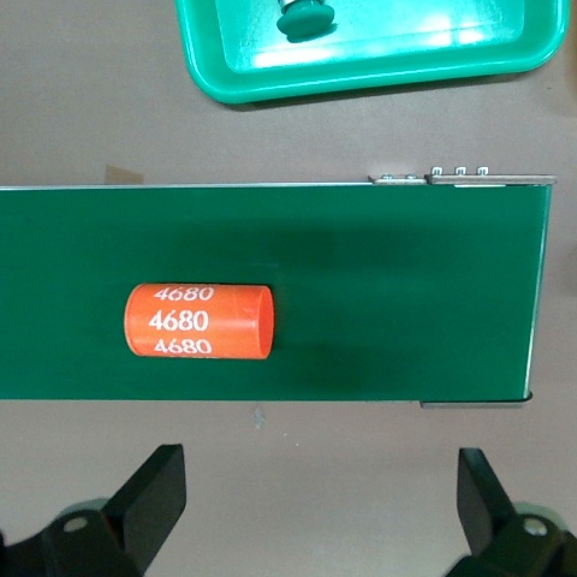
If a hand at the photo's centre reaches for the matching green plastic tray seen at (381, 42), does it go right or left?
Right

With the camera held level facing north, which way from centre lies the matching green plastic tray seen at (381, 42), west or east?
East

